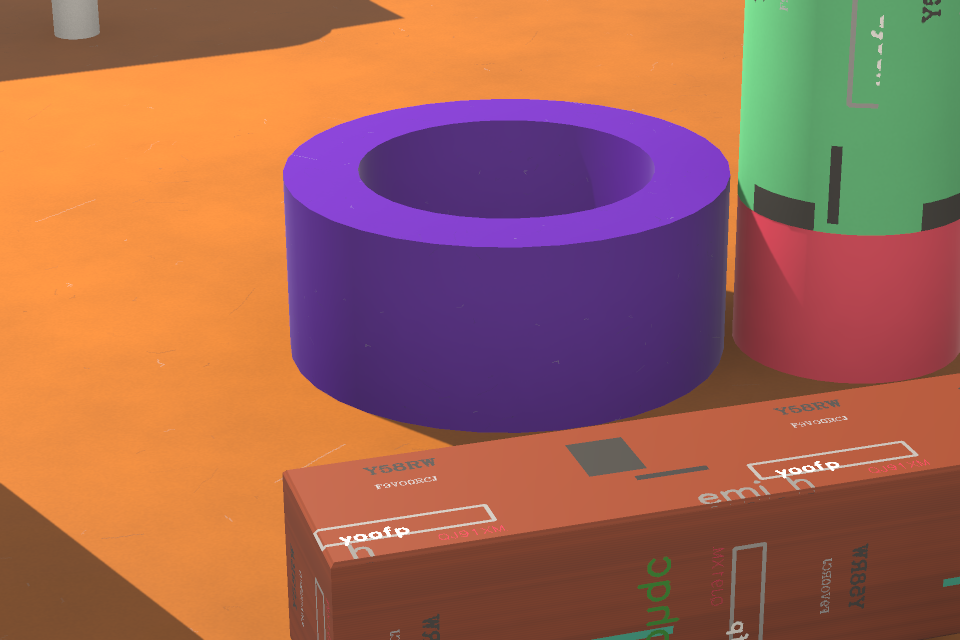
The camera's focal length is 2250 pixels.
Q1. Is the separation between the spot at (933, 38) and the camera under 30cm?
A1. nope

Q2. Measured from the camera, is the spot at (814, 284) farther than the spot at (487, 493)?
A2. yep

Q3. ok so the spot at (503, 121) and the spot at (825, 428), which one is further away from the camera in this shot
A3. the spot at (503, 121)

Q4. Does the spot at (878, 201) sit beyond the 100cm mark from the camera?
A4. nope

